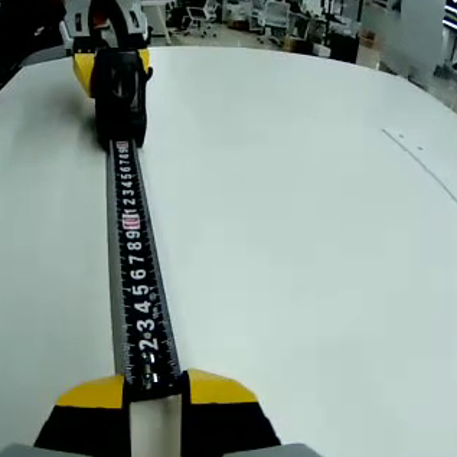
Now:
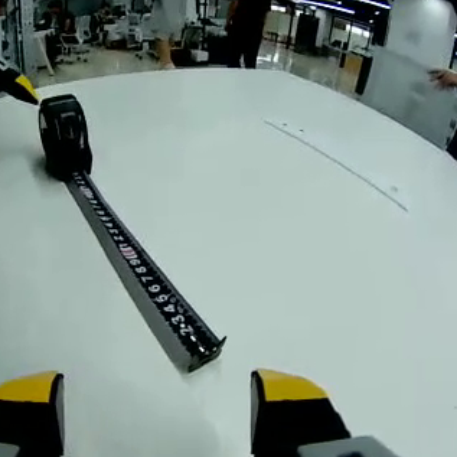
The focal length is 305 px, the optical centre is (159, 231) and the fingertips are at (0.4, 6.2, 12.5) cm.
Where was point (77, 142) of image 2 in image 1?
[127, 102]
